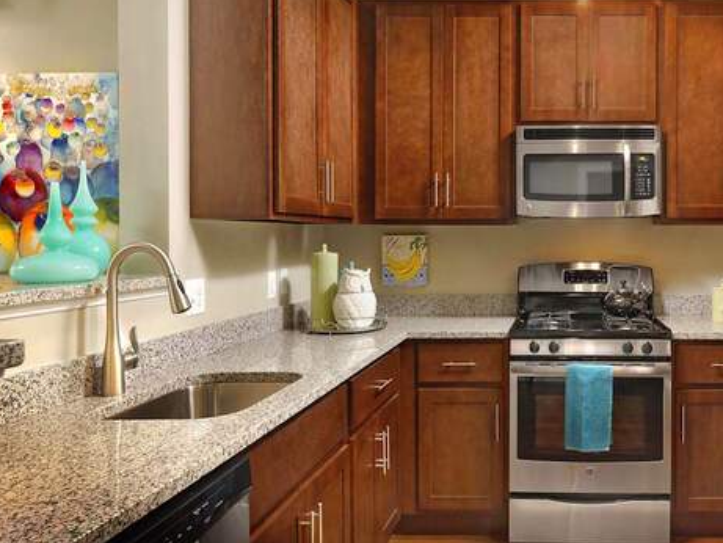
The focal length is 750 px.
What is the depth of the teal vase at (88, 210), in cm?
197.8
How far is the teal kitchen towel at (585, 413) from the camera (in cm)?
306.8
